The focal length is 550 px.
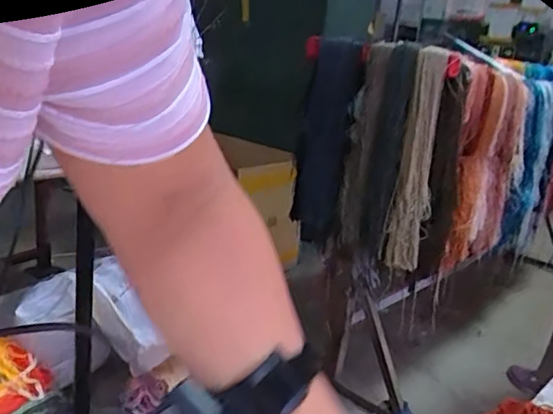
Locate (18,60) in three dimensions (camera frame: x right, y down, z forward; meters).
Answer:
(-0.102, -0.058, 0.218)

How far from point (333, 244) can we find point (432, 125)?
0.495m

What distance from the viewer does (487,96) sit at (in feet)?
4.676

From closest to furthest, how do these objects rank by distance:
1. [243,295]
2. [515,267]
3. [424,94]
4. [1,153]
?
[1,153]
[243,295]
[424,94]
[515,267]

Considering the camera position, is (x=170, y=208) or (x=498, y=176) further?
(x=498, y=176)

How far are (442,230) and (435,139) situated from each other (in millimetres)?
214

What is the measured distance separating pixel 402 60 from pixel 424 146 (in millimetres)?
216

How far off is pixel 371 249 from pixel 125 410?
2.574 ft

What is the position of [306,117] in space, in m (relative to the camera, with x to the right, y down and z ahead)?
(0.085, -0.253, 1.541)

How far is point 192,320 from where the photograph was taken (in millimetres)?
356

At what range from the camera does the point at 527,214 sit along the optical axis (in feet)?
5.662

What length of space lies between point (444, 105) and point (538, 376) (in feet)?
2.779

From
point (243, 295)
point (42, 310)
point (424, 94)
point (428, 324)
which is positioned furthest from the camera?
point (428, 324)

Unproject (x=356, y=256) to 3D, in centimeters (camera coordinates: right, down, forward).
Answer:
(21.7, 13.6, 150.1)

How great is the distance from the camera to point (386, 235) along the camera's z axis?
1388 mm

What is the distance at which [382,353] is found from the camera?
1502mm

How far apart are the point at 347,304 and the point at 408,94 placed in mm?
625

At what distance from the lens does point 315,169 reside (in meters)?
1.491

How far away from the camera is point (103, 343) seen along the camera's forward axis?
5.158ft

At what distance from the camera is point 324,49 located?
1538 mm

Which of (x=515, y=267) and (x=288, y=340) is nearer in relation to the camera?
(x=288, y=340)

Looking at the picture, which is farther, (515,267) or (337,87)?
(515,267)

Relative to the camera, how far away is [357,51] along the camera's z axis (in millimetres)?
1437
